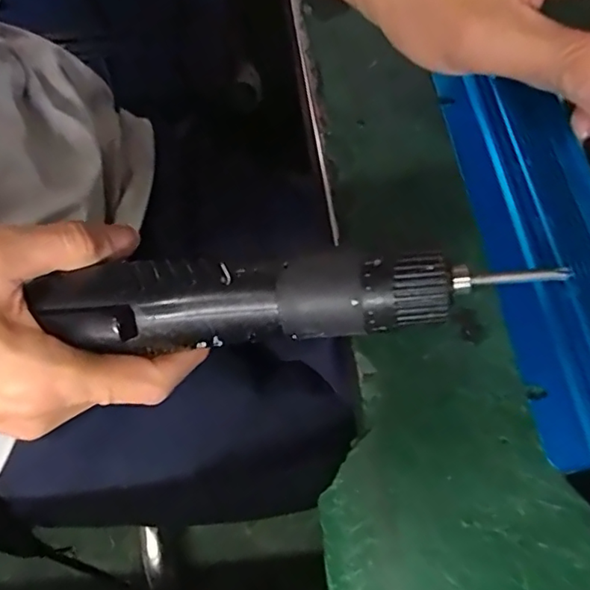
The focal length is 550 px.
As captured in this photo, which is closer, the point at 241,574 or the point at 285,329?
the point at 285,329

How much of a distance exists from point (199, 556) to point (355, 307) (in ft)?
2.61

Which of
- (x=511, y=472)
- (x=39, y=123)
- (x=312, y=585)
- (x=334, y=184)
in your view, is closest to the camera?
(x=511, y=472)

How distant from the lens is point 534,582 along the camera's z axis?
0.18 metres

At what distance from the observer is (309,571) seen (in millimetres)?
853

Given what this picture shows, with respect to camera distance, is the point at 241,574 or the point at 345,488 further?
the point at 241,574

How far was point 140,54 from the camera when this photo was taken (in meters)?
0.79

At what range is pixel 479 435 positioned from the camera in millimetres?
202

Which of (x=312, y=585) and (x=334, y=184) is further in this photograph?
(x=312, y=585)

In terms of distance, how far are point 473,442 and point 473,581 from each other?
46 mm

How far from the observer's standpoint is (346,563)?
186 millimetres

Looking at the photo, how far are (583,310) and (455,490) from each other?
3.04 inches

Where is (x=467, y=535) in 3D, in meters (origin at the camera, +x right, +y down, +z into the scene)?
(0.058, 0.081, 0.183)

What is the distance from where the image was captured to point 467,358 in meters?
0.22

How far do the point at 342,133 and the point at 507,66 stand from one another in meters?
0.10

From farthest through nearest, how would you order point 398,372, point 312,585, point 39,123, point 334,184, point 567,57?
1. point 312,585
2. point 39,123
3. point 334,184
4. point 398,372
5. point 567,57

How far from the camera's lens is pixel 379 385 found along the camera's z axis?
0.700ft

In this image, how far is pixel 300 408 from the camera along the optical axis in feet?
1.23

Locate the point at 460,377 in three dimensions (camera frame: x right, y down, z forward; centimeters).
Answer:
(6.5, 3.2, 21.4)

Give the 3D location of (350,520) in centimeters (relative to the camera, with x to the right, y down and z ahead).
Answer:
(1.9, 7.9, 19.1)

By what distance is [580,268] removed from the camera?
0.19 m

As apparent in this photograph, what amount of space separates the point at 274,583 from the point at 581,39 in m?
0.86
